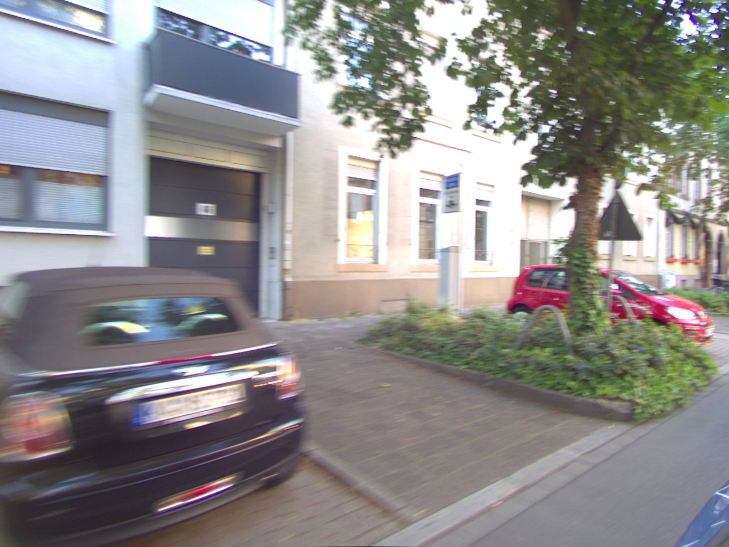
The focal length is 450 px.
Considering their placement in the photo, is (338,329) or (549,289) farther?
(549,289)

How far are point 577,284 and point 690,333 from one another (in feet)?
7.16

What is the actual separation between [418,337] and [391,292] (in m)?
4.35

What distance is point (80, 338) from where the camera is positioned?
373cm

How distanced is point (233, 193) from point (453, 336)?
5514 mm

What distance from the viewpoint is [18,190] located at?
6792mm

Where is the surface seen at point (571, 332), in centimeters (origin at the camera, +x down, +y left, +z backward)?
(67, -247, -540)

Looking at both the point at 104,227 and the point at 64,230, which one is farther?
the point at 104,227

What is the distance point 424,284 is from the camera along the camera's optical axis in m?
12.1

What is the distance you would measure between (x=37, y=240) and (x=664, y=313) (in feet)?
32.7

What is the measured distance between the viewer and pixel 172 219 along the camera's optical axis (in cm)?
869

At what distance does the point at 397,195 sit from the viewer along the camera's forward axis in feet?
37.7

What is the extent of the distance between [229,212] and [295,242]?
147cm

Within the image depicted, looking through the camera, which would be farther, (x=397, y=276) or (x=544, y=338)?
(x=397, y=276)

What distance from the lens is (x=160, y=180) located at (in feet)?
27.8

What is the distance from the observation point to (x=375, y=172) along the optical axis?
11.2 m

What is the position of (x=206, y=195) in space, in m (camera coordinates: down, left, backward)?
(-1.49, 3.15, -9.04)

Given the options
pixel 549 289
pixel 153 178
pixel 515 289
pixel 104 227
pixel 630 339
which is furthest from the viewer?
pixel 515 289

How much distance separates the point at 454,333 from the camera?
6.77 metres

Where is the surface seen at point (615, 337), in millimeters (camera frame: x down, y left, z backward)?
(718, -2930, -5256)

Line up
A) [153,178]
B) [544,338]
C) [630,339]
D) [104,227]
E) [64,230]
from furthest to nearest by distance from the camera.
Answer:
1. [153,178]
2. [104,227]
3. [64,230]
4. [544,338]
5. [630,339]

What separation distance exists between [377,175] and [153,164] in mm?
5107

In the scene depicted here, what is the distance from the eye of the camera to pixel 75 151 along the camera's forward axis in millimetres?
7093
